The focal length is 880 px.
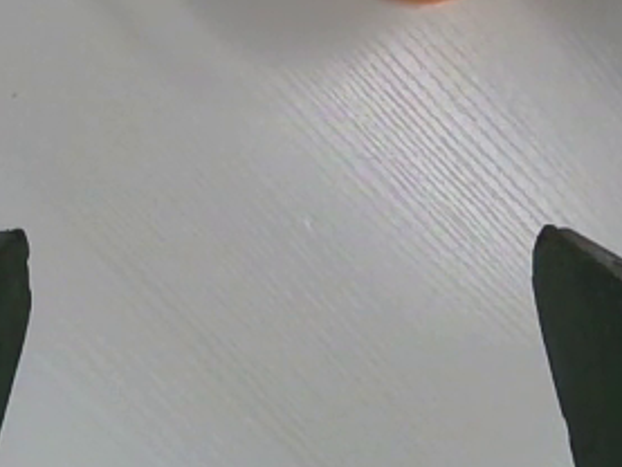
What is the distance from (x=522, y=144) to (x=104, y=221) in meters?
0.189

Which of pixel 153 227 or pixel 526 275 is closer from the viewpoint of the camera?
pixel 153 227

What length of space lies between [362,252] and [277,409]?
2.97 inches

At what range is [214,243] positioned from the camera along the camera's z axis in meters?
0.364

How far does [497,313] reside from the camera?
0.405 metres

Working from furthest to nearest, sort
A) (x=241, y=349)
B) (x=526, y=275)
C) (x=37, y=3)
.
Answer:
(x=526, y=275), (x=241, y=349), (x=37, y=3)

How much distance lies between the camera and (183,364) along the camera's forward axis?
0.366m

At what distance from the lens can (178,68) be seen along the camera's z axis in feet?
1.159

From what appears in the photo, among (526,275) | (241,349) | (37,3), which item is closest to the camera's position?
(37,3)

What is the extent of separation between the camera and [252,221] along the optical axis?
1.208 ft

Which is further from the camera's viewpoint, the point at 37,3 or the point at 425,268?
the point at 425,268

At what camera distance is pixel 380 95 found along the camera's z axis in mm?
379

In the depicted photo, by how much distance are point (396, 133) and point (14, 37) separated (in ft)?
0.538

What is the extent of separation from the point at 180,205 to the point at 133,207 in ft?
0.063

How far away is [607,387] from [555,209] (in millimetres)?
300

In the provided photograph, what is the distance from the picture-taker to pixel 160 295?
36.0 centimetres

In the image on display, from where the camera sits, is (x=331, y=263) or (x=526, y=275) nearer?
(x=331, y=263)

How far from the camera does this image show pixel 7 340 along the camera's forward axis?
0.139 meters

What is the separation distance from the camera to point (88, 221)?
349 mm

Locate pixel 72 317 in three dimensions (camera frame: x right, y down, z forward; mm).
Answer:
(-95, 33, 351)

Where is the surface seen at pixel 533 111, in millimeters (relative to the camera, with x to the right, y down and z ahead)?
(102, -57, 401)

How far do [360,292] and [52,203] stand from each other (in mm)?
135

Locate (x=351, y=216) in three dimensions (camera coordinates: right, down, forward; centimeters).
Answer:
(1.7, -0.8, 38.0)
